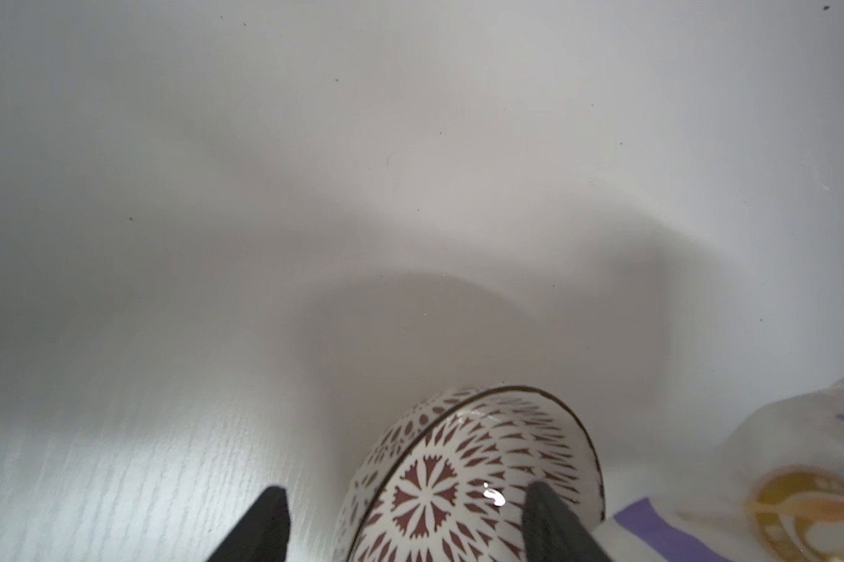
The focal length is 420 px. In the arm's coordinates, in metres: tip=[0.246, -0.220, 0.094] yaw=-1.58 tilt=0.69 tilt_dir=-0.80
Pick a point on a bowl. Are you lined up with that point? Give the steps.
Bowl: at (429, 554)
Going straight down, the gripper lands at: (311, 394)
Offset right in the picture ~ 0.041 m
Offset up in the picture ~ -0.060 m
Picture right, in the arm's axes = (cos(yaw), sin(yaw)) = (cos(-1.58), sin(-1.58)) = (-0.009, -1.000)
Picture up, in the arm's axes = (-sin(yaw), cos(yaw)) = (1.000, -0.009)
Move = offset right * picture right + offset up * picture up = 0.041 * (-0.009, -1.000) + (-0.060) * (1.000, -0.009) = (-0.060, -0.040) m
Target = tip + move = (0.246, -0.220) + (-0.060, -0.040) = (0.186, -0.260) m
Length of the move = sqrt((-0.060)**2 + (-0.040)**2) = 0.072 m
Lined up (within 0.02 m)? 0.072 >= 0.02, so no
